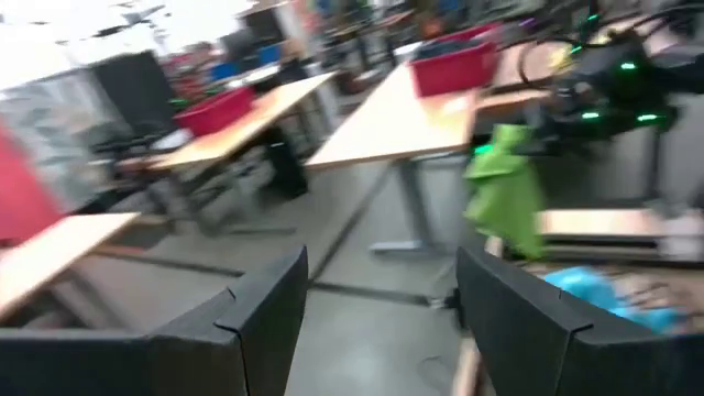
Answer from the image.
> What depth would a depth sensor at the camera report for the point at (435,94)? Use metres. Round it. Digits only.
2.0
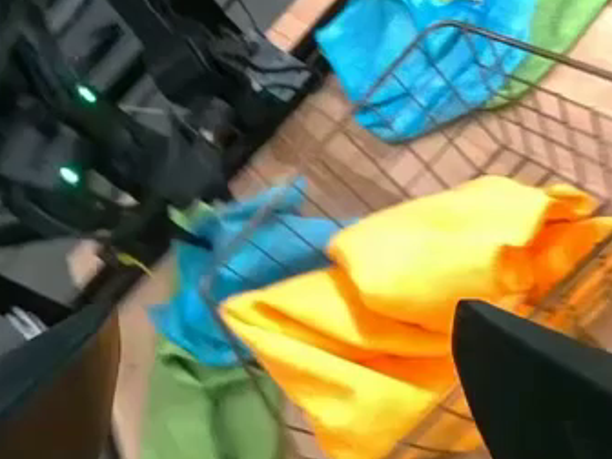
> What depth would a depth sensor at the camera report for the point at (255,241)? Use metres. Round it. Digits only.
0.6
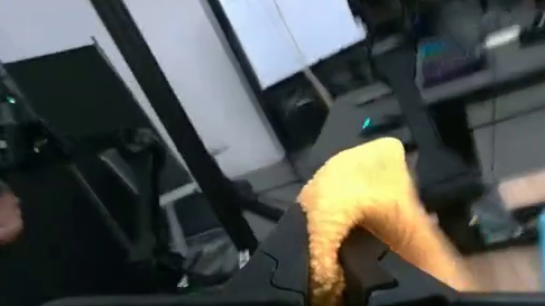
> What depth would a depth sensor at the camera report for the point at (168,278)? Use metres. Round it. Digits only.
0.8
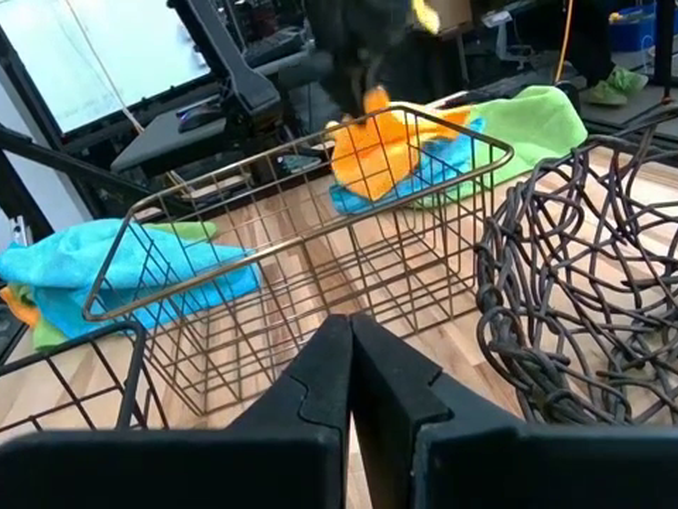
> What depth would a depth sensor at the camera report for the point at (538,300)? Use metres. Round it. Digits only.
0.3
